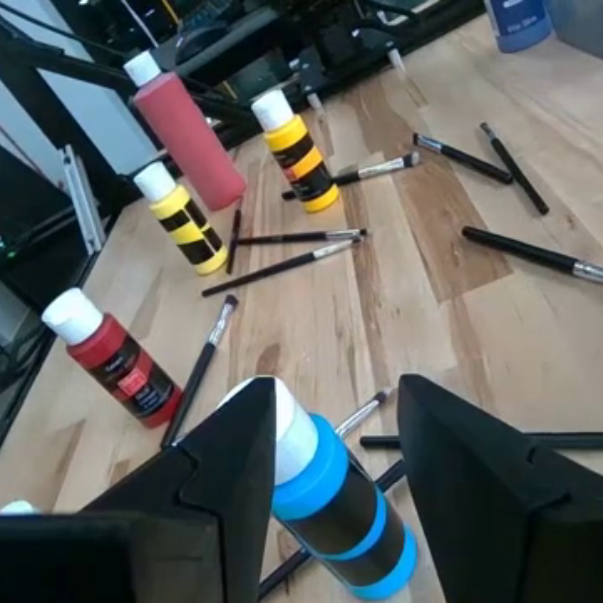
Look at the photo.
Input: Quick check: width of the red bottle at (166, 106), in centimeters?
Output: About 4.8 centimeters.
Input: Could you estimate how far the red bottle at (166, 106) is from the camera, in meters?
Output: About 0.514 meters.
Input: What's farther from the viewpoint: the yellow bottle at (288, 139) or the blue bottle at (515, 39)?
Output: The blue bottle.
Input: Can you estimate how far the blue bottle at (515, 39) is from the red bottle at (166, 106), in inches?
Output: About 13.1 inches.
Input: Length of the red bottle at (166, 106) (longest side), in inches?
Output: About 6.5 inches.
